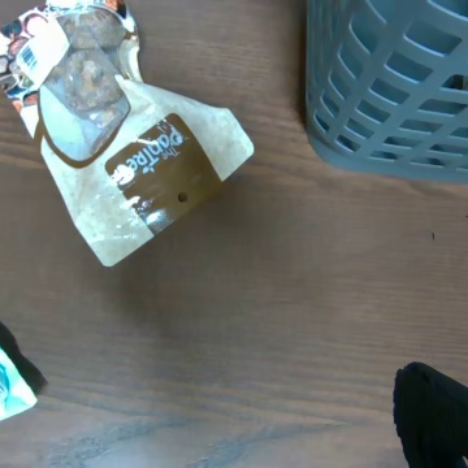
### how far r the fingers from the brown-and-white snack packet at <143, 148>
roughly 23.9cm

